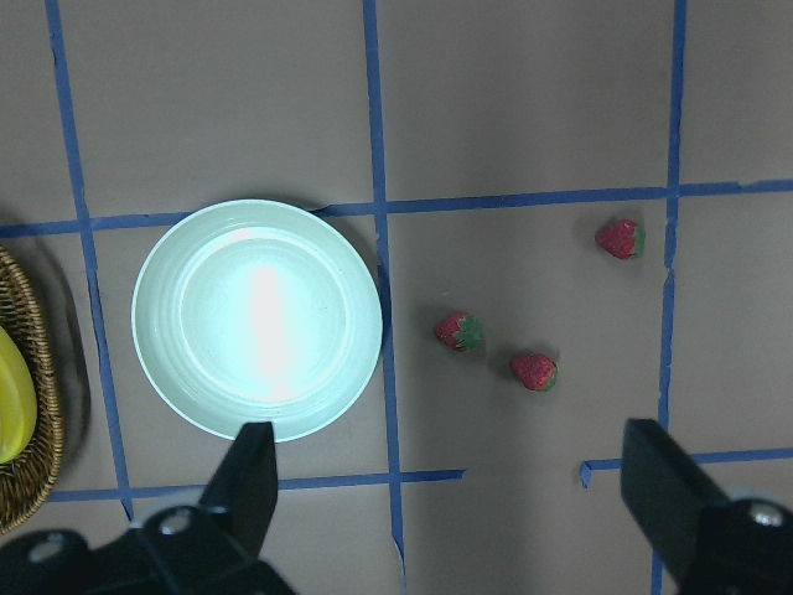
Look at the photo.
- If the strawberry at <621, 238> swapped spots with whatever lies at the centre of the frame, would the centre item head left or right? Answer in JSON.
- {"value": "right"}
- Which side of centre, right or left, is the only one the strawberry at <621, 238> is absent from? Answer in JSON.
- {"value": "left"}
